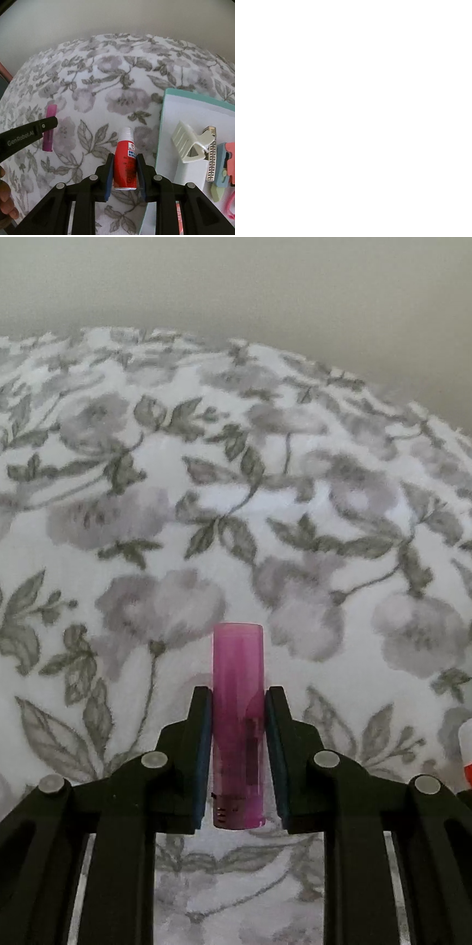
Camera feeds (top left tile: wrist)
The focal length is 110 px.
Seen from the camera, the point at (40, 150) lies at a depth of 0.184 m.
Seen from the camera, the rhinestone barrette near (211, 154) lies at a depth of 0.106 m.
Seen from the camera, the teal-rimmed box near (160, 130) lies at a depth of 0.127 m.
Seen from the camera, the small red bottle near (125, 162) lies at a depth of 0.105 m.
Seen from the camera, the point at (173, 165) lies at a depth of 0.130 m.
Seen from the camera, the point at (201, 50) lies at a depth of 0.227 m.
